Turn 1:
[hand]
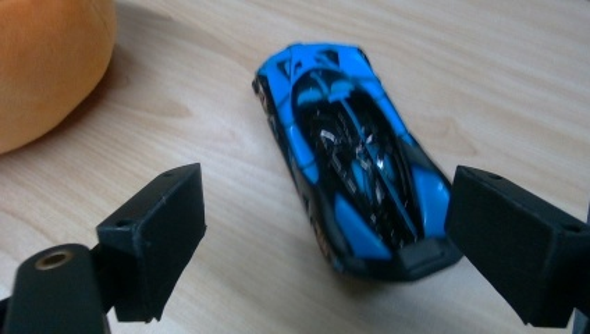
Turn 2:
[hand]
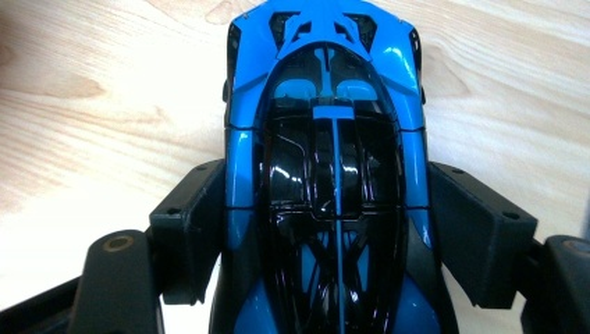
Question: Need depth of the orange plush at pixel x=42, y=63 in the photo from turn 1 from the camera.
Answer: Seen from the camera, the orange plush at pixel x=42, y=63 in the photo from turn 1 lies at a depth of 5.3 inches.

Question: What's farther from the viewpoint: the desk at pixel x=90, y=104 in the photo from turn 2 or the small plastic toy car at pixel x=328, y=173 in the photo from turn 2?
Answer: Between the desk at pixel x=90, y=104 in the photo from turn 2 and the small plastic toy car at pixel x=328, y=173 in the photo from turn 2, the object deeper in the scene is the desk.

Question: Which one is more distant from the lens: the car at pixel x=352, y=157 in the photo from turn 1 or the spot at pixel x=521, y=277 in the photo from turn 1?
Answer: Looking at the car at pixel x=352, y=157 in the photo from turn 1 and the spot at pixel x=521, y=277 in the photo from turn 1, the one further back is the car at pixel x=352, y=157 in the photo from turn 1.

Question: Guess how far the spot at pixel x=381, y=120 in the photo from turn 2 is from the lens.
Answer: The spot at pixel x=381, y=120 in the photo from turn 2 lies at roughly 3.4 inches from the camera.

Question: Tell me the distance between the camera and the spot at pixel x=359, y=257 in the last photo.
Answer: The estimated depth of the spot at pixel x=359, y=257 in the last photo from the camera is 3.0 inches.

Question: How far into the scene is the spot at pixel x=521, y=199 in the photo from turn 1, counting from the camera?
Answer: The distance from the camera to the spot at pixel x=521, y=199 in the photo from turn 1 is 2.7 inches.

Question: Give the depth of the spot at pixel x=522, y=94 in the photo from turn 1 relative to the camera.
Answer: The distance between the lens and the spot at pixel x=522, y=94 in the photo from turn 1 is 7.7 inches.

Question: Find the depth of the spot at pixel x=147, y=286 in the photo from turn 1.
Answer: The range from the camera to the spot at pixel x=147, y=286 in the photo from turn 1 is 2.5 inches.

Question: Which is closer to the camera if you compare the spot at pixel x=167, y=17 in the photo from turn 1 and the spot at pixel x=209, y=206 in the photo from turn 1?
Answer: Comparing how far the spot at pixel x=167, y=17 in the photo from turn 1 and the spot at pixel x=209, y=206 in the photo from turn 1 are from the camera, the nearer is the spot at pixel x=209, y=206 in the photo from turn 1.

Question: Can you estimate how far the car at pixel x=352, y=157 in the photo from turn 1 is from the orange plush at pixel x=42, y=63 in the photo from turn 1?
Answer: In the real scene, the orange plush at pixel x=42, y=63 in the photo from turn 1 and the car at pixel x=352, y=157 in the photo from turn 1 are separated by 5.7 inches, point to point.

